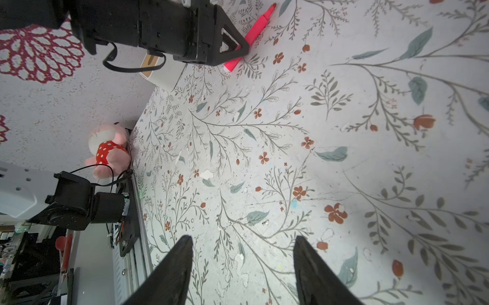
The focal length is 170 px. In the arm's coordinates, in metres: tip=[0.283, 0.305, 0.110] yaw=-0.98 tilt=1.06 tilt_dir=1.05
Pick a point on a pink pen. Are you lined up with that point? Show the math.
Pink pen: pixel (260, 23)
Going straight down, the gripper lands at: (302, 238)
Gap right in the image ≈ -0.016 m
Gap up in the image ≈ 0.291 m
Image right, in the arm's axes = (cos(yaw), sin(yaw)) = (cos(-0.98), sin(-0.98)) = (0.557, -0.830)
Image up, in the arm's axes = (-sin(yaw), cos(yaw)) = (0.830, 0.557)
Move = gap right × image right + gap up × image up = -0.016 × (0.557, -0.830) + 0.291 × (0.830, 0.557) = (0.233, 0.175) m
New position = tip + move = (0.283, 0.305) + (0.233, 0.175) = (0.516, 0.480) m
Length of the move = √(0.233² + 0.175²) = 0.291 m
Lined up (within 0.02 m)? 0.291 ≥ 0.02, so no
